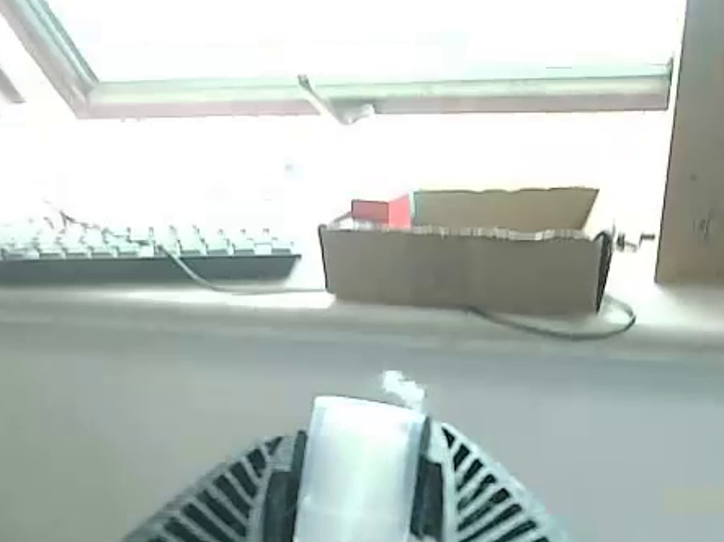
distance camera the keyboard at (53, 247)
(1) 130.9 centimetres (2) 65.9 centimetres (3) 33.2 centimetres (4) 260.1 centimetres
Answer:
2
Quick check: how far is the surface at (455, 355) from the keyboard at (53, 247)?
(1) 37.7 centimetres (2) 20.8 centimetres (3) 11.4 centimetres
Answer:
1
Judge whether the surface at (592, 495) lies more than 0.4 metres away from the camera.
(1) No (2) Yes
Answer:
2
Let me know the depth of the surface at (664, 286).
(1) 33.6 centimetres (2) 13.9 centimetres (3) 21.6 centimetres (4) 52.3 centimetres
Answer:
4
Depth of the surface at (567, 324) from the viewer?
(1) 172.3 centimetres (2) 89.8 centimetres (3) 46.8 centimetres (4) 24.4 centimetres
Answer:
3
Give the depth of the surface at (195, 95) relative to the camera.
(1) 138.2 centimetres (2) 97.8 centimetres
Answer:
2
